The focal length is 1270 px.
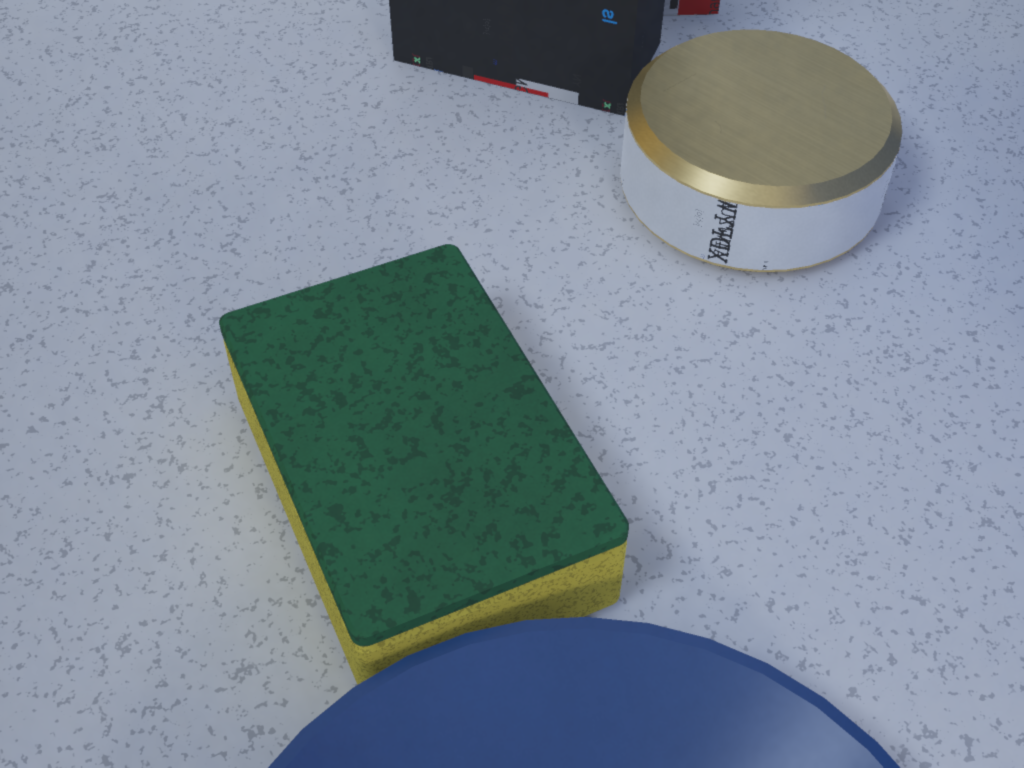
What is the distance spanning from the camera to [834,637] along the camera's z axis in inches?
12.33

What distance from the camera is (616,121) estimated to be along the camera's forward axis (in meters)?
0.441

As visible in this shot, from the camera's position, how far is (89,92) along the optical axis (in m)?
0.450

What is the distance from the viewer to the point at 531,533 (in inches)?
11.48

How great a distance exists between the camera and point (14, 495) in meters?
0.339

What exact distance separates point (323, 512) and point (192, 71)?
228 mm

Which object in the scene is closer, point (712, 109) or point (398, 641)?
point (398, 641)

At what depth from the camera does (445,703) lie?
282 millimetres

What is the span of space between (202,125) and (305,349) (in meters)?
0.147

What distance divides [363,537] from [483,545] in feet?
0.090

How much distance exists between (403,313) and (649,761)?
0.130 meters

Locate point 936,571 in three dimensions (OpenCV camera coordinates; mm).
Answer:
(109, 48, 325)

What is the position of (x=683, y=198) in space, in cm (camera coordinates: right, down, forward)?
(5.1, -5.5, 37.8)

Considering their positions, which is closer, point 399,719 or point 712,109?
point 399,719

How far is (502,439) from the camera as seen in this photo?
30.9 cm

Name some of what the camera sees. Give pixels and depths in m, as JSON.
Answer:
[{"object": "sponge", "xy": [421, 459], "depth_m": 0.305}]

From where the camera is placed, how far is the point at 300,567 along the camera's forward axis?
32.5cm

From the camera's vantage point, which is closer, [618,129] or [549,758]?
[549,758]
